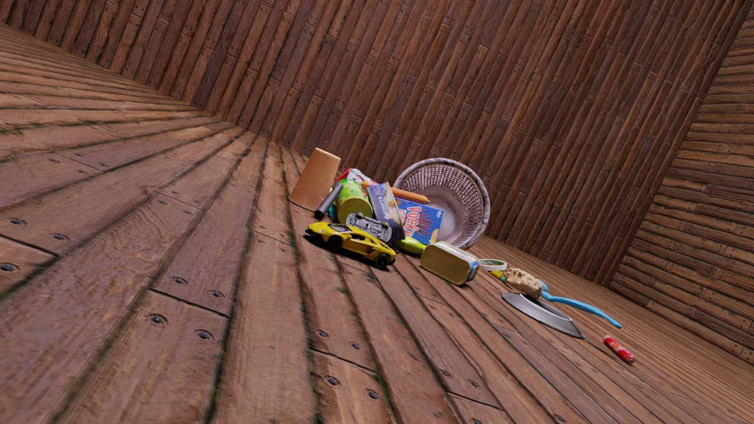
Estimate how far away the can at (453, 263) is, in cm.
105.1
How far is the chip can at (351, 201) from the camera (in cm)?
118.0
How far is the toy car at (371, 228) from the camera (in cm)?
103.6
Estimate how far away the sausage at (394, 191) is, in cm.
120.0
